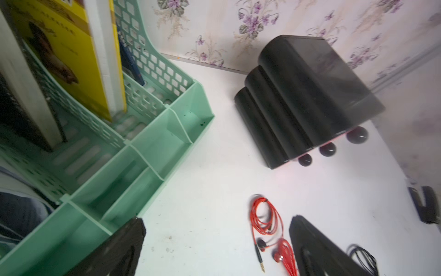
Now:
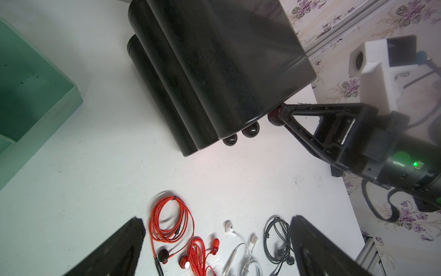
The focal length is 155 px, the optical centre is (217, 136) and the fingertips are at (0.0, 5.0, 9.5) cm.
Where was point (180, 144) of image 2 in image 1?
[268, 159]
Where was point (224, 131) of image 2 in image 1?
[318, 140]
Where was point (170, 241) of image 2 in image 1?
[266, 233]
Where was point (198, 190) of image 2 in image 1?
[281, 199]
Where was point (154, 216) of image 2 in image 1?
[253, 211]
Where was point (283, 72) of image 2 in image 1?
[356, 103]
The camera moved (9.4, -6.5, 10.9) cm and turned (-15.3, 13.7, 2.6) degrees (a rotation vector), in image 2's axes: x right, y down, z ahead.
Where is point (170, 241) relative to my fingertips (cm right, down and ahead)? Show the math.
Match in image 1: (266, 233)
Lens distortion: small
With the camera's turn undone = (266, 233) rotated by (15.3, -13.7, -2.6) degrees = (227, 179)
Shift in y = 179 − 241 = -62 px
Pixels from centre = 179 − 136 = 43 px
Depth = (focal length × move down − pixels from centre × move ahead) / shift = (155 × (-6.5) − 43 × 10.9) / (-62) = (-1007.5 − 468.7) / (-62) = -1476.2 / (-62) = 23.8 cm
Right of the camera ≈ -7.3 cm
Down from the camera ≈ 15.1 cm
Offset = (right, down, depth) − fingertips = (-7.3, 15.1, 23.8) − (0.0, 5.0, 9.5) = (-7.3, 10.1, 14.3) cm
Between the fingers? no
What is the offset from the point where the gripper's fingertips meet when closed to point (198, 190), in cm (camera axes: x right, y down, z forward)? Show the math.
Match in image 1: (281, 199)
Lens distortion: small
With the camera's turn undone = (281, 199) rotated by (15.3, -13.7, -2.6) degrees = (240, 150)
Shift in x = 240 − 198 = 42 px
Pixels from centre = 240 − 217 = 23 px
Depth = (focal length × move right − pixels from centre × move ahead) / shift = (155 × 9.4 − 23 × 10.9) / 42 = (1457 − 250.7) / 42 = 1206.3 / 42 = 28.7 cm
Right of the camera ≈ -3.7 cm
Down from the camera ≈ 9.4 cm
Offset = (right, down, depth) − fingertips = (-3.7, 9.4, 28.7) − (0.0, 5.0, 9.5) = (-3.7, 4.4, 19.2) cm
Between the fingers? no
